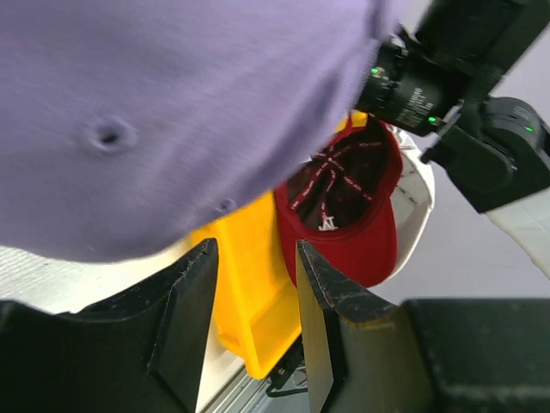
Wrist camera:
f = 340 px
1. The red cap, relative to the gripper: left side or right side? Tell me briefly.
Right, I think.
